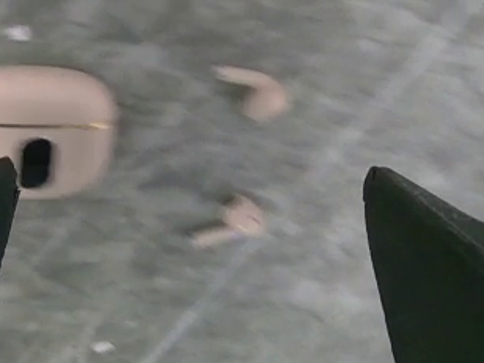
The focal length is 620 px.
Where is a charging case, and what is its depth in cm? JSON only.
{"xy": [25, 129], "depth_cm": 19.4}
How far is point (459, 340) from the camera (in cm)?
9.1
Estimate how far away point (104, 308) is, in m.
0.258
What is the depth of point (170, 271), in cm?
26.5
